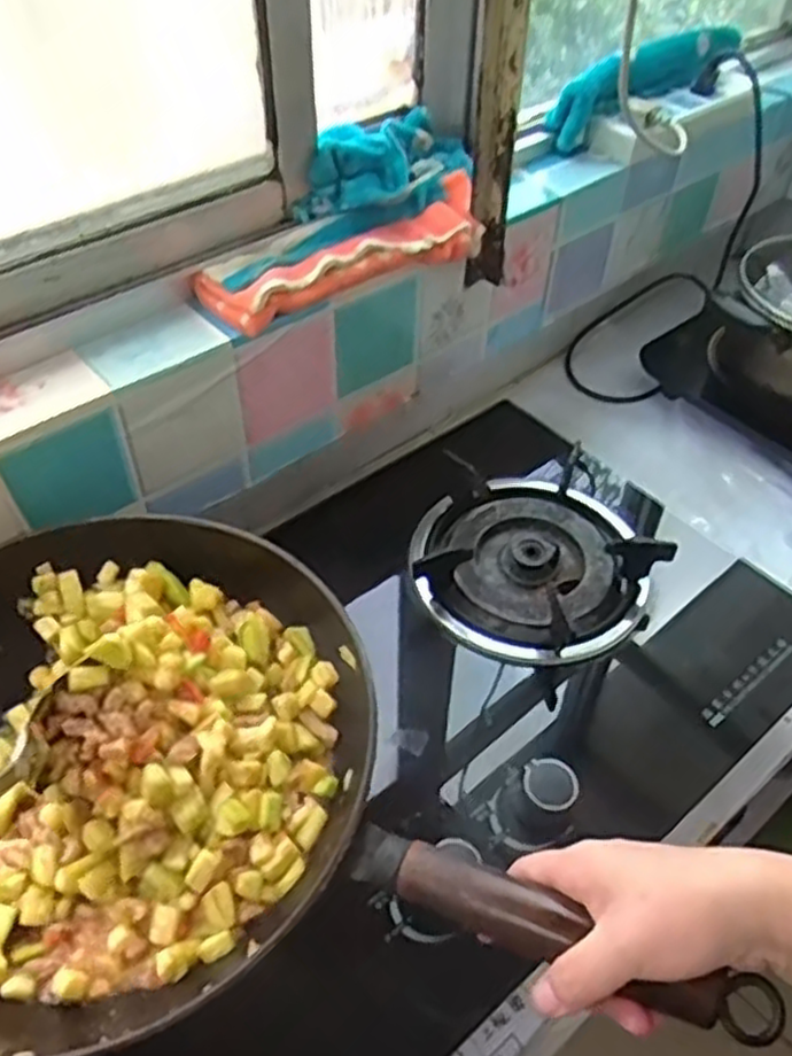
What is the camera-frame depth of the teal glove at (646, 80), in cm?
93.1
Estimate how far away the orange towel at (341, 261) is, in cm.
70.4
